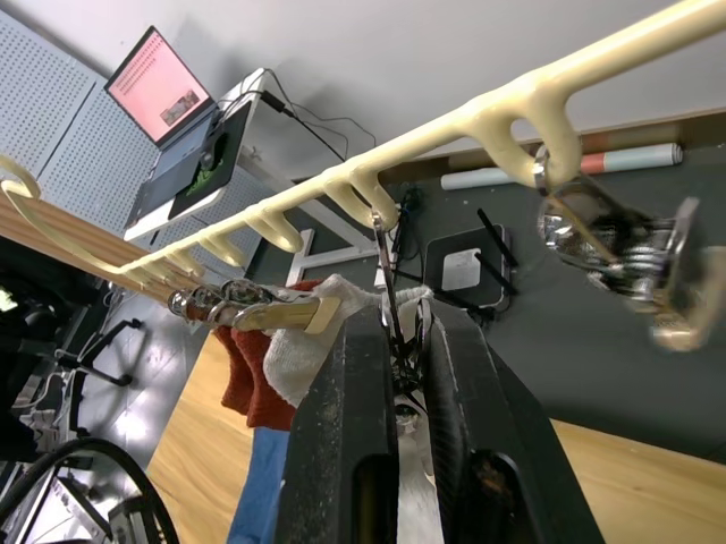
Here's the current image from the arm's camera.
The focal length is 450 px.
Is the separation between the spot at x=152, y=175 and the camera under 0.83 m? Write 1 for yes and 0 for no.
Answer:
0
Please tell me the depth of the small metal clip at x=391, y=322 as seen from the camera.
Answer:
0.092 m
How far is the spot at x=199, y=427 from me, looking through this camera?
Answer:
0.567 m
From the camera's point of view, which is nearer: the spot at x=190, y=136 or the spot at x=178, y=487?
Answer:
the spot at x=178, y=487
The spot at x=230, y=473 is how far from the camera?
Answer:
0.485 m
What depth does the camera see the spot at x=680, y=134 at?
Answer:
0.948 m
